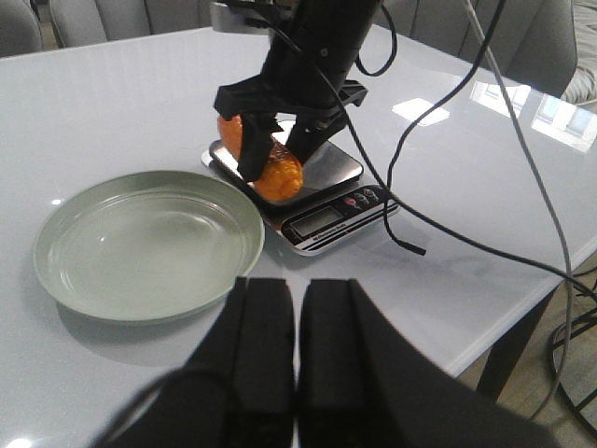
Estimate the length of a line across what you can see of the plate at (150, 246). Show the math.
True span ≈ 19.2 cm
Edge pixels: (34, 259), (263, 234)
Span in the image = √((263 - 34)² + (259 - 234)²) = 230 px
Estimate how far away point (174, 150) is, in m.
0.584
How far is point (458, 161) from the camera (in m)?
0.619
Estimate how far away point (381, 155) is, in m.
0.617
